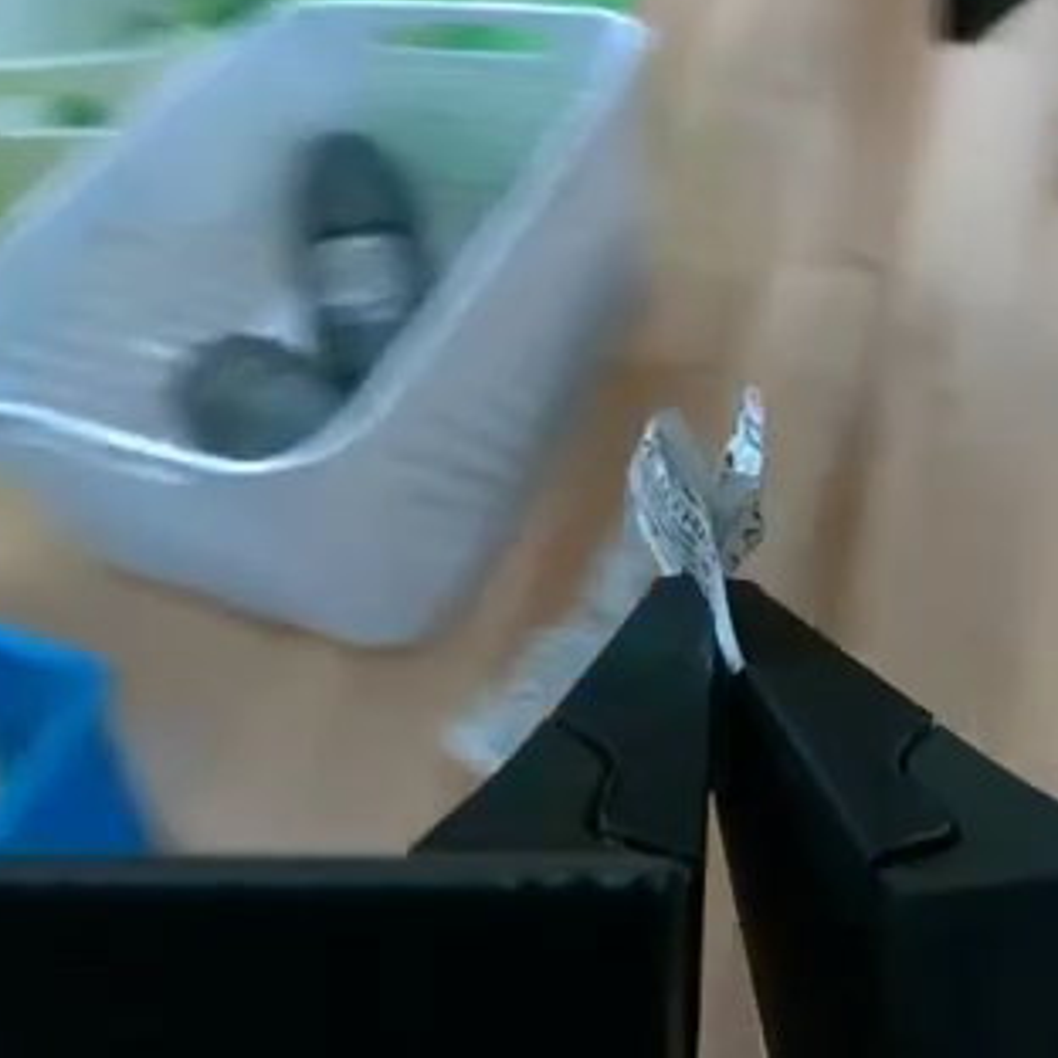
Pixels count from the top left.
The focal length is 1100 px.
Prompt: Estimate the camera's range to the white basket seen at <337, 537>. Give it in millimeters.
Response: It's 245 mm away.

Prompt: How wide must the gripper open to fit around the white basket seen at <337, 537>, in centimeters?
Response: I'd estimate 20.7 cm.

